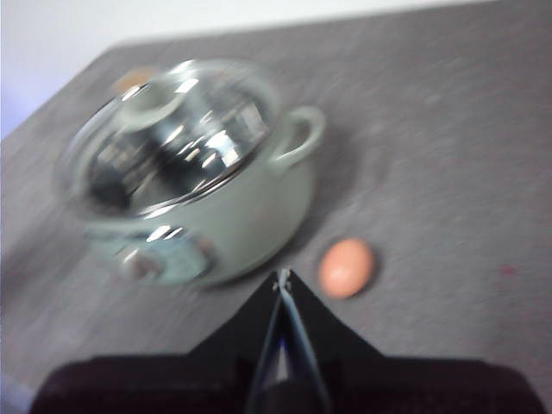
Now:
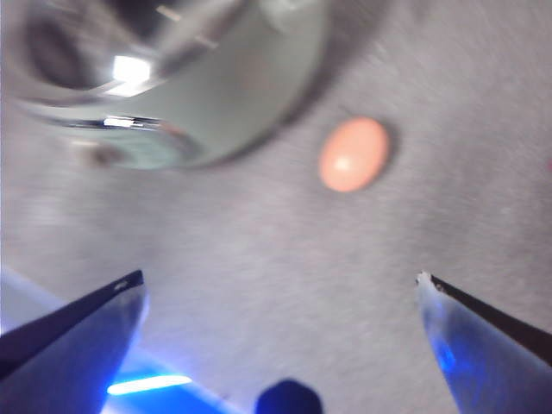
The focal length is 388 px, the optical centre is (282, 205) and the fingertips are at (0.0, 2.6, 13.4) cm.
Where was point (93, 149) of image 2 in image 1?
[136, 259]
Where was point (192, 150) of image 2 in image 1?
[215, 264]
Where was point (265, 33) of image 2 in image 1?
[268, 178]
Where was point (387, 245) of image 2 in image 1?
[385, 343]
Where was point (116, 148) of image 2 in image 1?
[156, 258]
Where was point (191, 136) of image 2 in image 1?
[217, 248]
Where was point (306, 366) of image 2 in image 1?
out of view
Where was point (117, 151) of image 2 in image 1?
[157, 261]
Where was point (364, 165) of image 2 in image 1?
[355, 276]
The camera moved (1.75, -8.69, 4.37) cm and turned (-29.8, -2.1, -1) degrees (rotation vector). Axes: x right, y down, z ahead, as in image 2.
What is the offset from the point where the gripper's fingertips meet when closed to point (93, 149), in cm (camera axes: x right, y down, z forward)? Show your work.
Match in image 1: (136, 259)
Lens distortion: small
Corrected for the turn = (136, 259) rotated by (29.8, 2.1, 1) degrees = (144, 47)
Shift in y = 47 − 149 = -102 px
Pixels from centre = 47 − 205 = -158 px
Depth = (focal length × move down − pixels from centre × move ahead) / shift = (388 × (-8.69) − (-158) × 4.37) / (-102) = (-3371.72 − (-690.46)) / (-102) = -2681.26 / (-102) = 26.3 cm
Right of the camera = (x − centre x) × depth / focal length = (93 − 282) × 26.3 / 388 = -12.8 cm
Down from the camera = (y − centre y) × depth / focal length = (149 − 205) × 26.3 / 388 = -3.8 cm
From the fingertips = (right, down, depth) − fingertips = (-12.8, -3.8, 26.3) − (0.0, 2.6, 13.4) = (-12.8, -6.4, 12.9) cm
Would the fingertips close on that exact spot? no
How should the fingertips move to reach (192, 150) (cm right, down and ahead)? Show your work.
Match in image 1: (215, 264)
Lens distortion: small
Corrected for the turn = (215, 264) rotated by (29.8, 2.1, 1) degrees = (227, 54)
Shift in y = 54 − 150 = -96 px
Pixels from centre = 54 − 205 = -151 px
Depth = (focal length × move down − pixels from centre × move ahead) / shift = (388 × (-8.69) − (-151) × 4.37) / (-96) = (-3371.72 − (-659.87)) / (-96) = -2711.85 / (-96) = 28.2 cm
Right of the camera = (x − centre x) × depth / focal length = (192 − 282) × 28.2 / 388 = -6.5 cm
Down from the camera = (y − centre y) × depth / focal length = (150 − 205) × 28.2 / 388 = -4.0 cm
From the fingertips = (right, down, depth) − fingertips = (-6.5, -4.0, 28.2) − (0.0, 2.6, 13.4) = (-6.5, -6.6, 14.8) cm
Would the fingertips close on that exact spot? no
